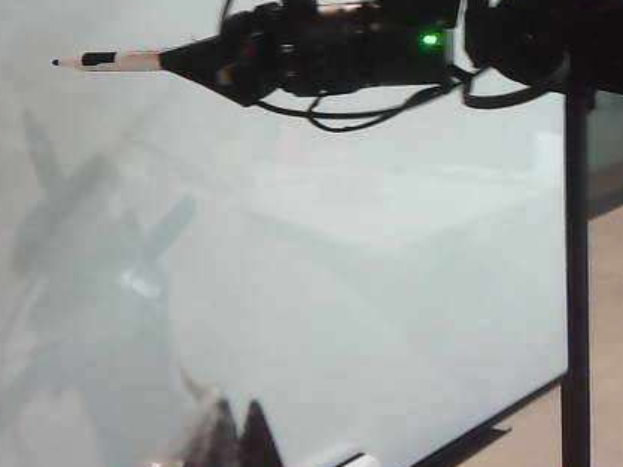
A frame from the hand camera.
[INFO] gap fingertips the marker pen near (111,61): 436 mm.
